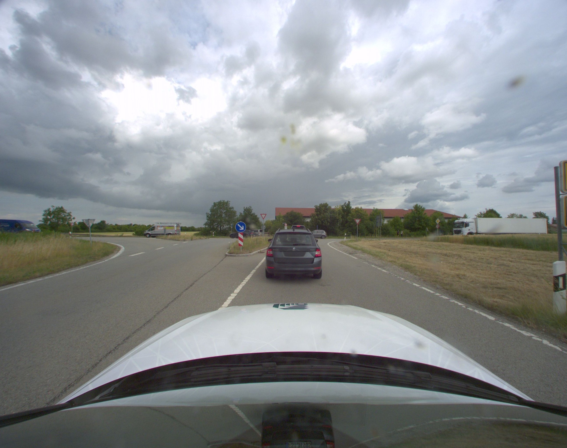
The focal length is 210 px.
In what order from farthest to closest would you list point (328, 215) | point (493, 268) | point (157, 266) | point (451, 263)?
point (328, 215)
point (451, 263)
point (493, 268)
point (157, 266)

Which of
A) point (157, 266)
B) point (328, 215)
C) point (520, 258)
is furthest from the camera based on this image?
point (328, 215)

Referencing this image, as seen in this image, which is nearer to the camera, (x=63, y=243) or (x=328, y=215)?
(x=63, y=243)

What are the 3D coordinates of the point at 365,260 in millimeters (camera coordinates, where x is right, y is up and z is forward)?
(3667, -1765, 9943)

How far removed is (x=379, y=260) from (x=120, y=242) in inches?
968

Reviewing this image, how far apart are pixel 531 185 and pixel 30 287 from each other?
12107 mm

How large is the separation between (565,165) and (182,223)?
41896 mm

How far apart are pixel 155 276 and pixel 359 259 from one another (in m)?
8.36

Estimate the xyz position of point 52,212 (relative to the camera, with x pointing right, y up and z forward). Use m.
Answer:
(-49.37, 2.20, 44.50)

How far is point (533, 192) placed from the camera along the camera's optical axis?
435 cm

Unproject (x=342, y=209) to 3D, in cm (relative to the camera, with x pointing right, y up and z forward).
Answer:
(1554, 382, 6002)

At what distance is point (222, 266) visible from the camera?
8257mm

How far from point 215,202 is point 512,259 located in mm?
48841

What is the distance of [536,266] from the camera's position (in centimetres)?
890

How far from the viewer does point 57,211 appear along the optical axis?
45713 mm

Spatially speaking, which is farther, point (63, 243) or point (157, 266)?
point (63, 243)

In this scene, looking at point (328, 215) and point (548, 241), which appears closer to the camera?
point (548, 241)

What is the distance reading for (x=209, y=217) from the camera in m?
50.0

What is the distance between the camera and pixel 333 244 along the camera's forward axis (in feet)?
67.9

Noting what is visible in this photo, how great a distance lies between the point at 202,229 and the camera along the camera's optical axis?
4857 centimetres

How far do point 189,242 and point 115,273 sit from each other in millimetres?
14738

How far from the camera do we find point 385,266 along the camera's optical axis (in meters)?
8.74

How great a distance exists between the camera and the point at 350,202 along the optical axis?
59.5m
